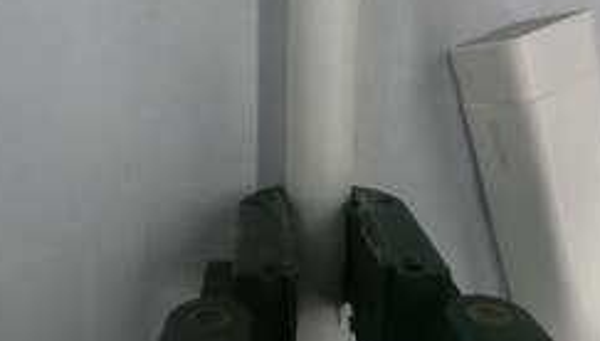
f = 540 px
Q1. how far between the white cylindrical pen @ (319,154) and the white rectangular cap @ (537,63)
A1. 43 mm

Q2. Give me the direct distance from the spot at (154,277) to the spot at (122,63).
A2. 41 mm

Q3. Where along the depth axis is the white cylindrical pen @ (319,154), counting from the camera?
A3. 86 mm

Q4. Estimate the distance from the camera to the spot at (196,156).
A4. 101 mm

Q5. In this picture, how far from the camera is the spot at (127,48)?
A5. 94 mm

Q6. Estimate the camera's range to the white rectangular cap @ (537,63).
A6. 97 mm

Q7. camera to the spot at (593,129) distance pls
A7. 103 mm

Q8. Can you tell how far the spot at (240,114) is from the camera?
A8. 103 mm

